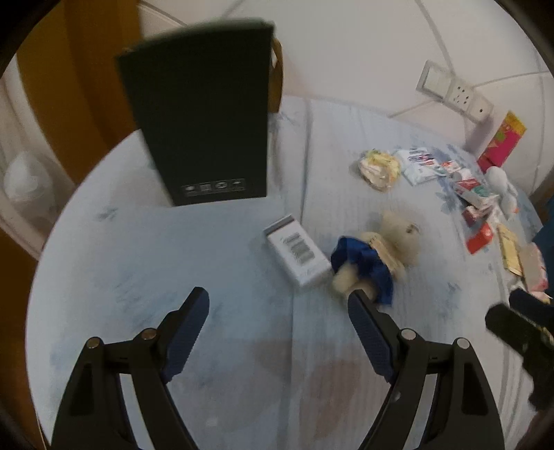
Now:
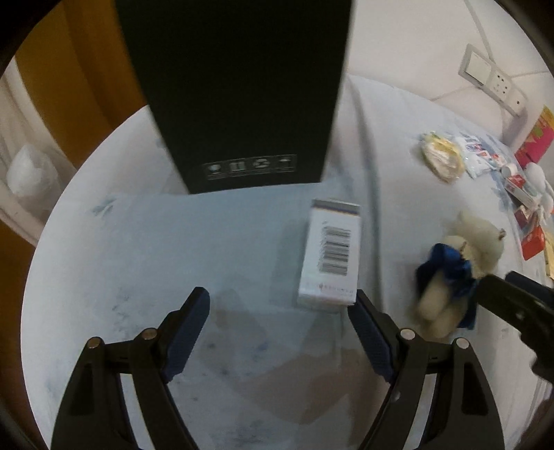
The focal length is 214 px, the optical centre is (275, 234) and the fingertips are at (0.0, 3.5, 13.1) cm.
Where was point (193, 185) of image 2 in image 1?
[176, 200]
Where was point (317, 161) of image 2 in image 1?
[259, 182]
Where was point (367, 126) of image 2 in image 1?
[313, 148]
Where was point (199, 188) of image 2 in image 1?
[180, 202]
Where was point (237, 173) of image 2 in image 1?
[205, 192]
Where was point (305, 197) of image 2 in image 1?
[256, 209]
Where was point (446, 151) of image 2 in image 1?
[378, 165]
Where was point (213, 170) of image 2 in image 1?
[189, 190]
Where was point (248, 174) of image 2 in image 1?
[213, 192]
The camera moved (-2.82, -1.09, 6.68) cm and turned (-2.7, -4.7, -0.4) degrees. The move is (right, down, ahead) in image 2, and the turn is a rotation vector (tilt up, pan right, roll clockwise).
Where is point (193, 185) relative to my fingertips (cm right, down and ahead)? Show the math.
Same point in image 1: (176, 200)
Lens distortion: small
Without the rotation = (176, 200) rotated by (2.7, 4.7, 0.4) degrees = (196, 190)
Parallax in y = 190 - 185 = 5 px, too small to triangulate
Depth: about 15.3 cm
Right of the camera: about -6.3 cm
Down from the camera: about -3.8 cm
From the fingertips = (right, down, depth) - fingertips = (-6.3, -3.8, 15.3) - (0.0, 3.5, 13.1) = (-6.3, -7.3, 2.2) cm
Would closing now pinch that exact spot? no
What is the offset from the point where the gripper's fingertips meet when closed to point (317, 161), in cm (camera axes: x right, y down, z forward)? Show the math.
Same point in image 1: (259, 182)
Lens distortion: too large to triangulate
Depth: about 14.7 cm
Right of the camera: about 3.0 cm
Down from the camera: about -5.3 cm
From the fingertips = (right, down, depth) - fingertips = (3.0, -5.3, 14.7) - (0.0, 3.5, 13.1) = (3.0, -8.8, 1.6) cm
Would closing now pinch that exact spot? no
